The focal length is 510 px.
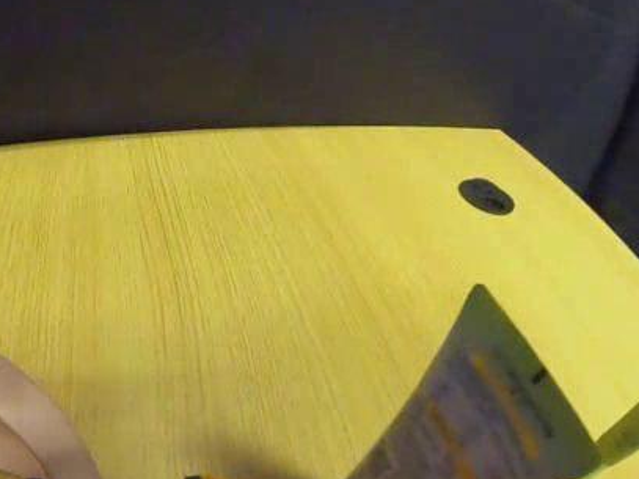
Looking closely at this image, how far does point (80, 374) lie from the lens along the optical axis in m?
0.23

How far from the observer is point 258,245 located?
348 millimetres

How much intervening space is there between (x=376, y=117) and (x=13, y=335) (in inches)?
16.06

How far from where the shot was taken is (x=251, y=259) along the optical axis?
1.100ft

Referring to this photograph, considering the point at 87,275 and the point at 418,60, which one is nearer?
the point at 87,275

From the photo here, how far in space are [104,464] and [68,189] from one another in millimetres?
246

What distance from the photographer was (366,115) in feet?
1.63

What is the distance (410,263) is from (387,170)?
12.6 cm

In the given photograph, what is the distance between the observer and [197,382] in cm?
25.3

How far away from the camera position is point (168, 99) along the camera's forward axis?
404 mm

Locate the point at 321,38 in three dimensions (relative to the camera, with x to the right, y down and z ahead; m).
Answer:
(0.014, -0.188, 0.398)

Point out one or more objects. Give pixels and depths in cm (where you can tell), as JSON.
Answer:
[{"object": "table", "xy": [206, 263], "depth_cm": 32.4}, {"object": "wide flat tube", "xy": [473, 435]}]

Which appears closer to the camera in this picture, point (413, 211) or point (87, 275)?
point (87, 275)

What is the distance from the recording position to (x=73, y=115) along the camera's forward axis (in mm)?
380

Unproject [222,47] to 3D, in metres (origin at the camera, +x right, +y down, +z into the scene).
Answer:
(-0.067, -0.176, 0.378)

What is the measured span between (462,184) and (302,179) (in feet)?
0.53

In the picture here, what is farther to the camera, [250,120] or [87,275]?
[250,120]

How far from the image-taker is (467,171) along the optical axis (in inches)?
19.34
